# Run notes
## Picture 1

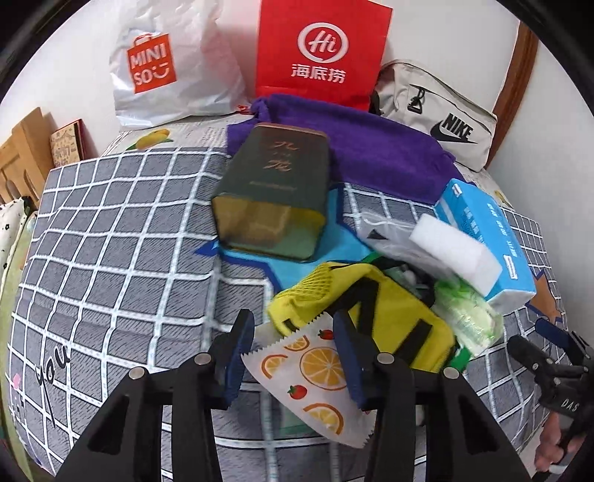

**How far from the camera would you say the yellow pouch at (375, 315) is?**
Somewhere near 0.126 m.

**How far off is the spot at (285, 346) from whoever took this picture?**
Maybe 0.107 m.

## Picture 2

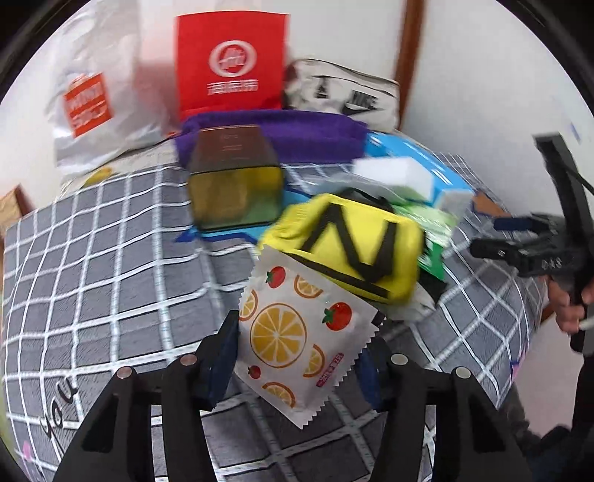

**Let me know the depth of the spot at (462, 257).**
It's about 0.211 m away.

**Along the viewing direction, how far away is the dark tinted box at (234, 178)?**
I'd estimate 0.165 m.

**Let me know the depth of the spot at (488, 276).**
The depth is 0.192 m.

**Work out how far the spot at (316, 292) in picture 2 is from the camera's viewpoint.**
The camera is 0.091 m from the spot at (316, 292) in picture 2.

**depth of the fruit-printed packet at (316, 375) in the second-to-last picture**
The fruit-printed packet at (316, 375) in the second-to-last picture sits about 0.098 m away.

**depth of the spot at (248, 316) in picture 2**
0.102 m or so.

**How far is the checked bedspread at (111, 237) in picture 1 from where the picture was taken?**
0.172 m from the camera.

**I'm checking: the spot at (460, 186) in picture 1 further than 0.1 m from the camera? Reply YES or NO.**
YES

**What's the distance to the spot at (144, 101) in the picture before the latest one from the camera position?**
Estimated at 0.251 m.

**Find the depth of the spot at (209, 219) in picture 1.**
Its depth is about 0.196 m.

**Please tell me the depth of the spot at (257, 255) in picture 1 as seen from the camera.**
It's about 0.187 m away.

